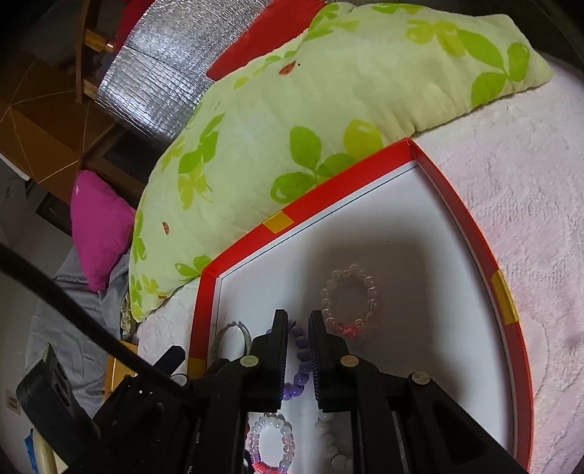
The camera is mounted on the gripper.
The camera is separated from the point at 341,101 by 16.6 cm.
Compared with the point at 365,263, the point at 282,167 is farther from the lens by 5.2 cm.
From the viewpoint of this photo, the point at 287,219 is 21.6 cm away.
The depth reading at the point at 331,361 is 7.6 cm.
